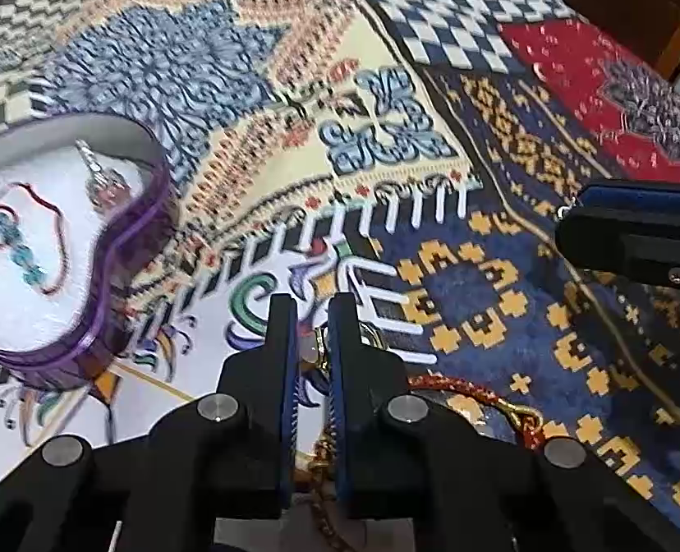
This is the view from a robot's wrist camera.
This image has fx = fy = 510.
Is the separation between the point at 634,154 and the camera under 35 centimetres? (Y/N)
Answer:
Y.
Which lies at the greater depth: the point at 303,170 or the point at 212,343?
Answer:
The point at 303,170.
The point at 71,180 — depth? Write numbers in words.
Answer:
Seventeen centimetres.
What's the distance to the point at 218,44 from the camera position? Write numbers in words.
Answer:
Twenty-three centimetres.
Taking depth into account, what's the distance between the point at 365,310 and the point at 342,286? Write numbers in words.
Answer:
One centimetre.
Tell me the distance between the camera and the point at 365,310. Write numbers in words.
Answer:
Fifteen centimetres.
